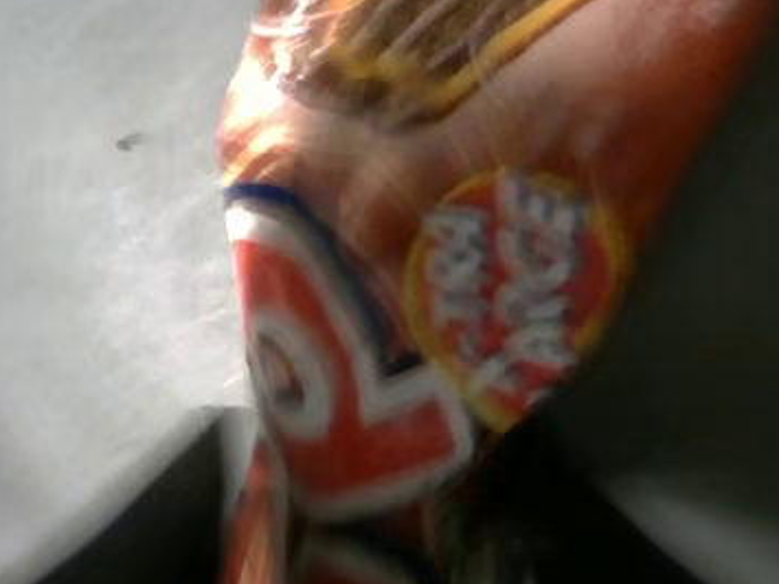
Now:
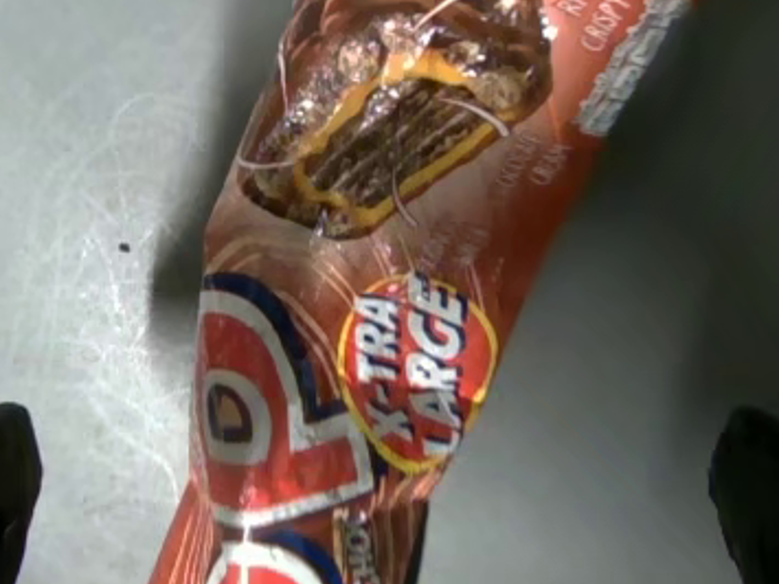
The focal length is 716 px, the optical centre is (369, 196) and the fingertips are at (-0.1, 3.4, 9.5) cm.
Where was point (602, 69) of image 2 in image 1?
out of view
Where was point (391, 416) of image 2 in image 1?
[483, 366]
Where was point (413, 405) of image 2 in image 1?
[510, 348]
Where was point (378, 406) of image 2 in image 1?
[463, 358]
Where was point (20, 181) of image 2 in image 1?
out of view
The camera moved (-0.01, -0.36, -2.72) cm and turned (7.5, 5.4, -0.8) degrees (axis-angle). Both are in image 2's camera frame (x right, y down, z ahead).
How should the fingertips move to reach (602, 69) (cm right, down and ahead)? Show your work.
Same point in image 1: out of view, so can't triangulate
Estimated depth: about 8.6 cm
Right of the camera = (x - centre x) * depth / focal length = (602 - 369) * 8.6 / 716 = 2.8 cm
Down from the camera = (y - centre y) * depth / focal length = (69 - 196) * 8.6 / 716 = -1.5 cm
From the fingertips = (right, down, depth) - fingertips = (2.8, -1.5, 8.6) - (-0.1, 3.4, 9.5) = (2.9, -4.9, -0.9) cm
If I closed now, would that point be between the fingertips? no
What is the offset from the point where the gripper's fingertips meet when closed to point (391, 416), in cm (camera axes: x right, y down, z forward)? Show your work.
Same point in image 1: (483, 366)
Lens distortion: small
Without the rotation = (483, 366) rotated by (-7.5, -5.4, 0.8) degrees = (415, 468)
Disparity in y = 468 - 416 = 52 px
Pixels from centre = 468 - 196 = 272 px
Depth = (focal length * move down - pixels from centre * move ahead) / disparity = (716 * (-0.36) - 272 * (-2.72)) / 52 = (-257.76 - (-739.84)) / 52 = 482.08 / 52 = 9.3 cm
Right of the camera = (x - centre x) * depth / focal length = (391 - 369) * 9.3 / 716 = 0.3 cm
Down from the camera = (y - centre y) * depth / focal length = (416 - 196) * 9.3 / 716 = 2.9 cm
From the fingertips = (right, down, depth) - fingertips = (0.3, 2.9, 9.3) - (-0.1, 3.4, 9.5) = (0.4, -0.5, -0.2) cm
If I closed now, would that point be between the fingertips? yes
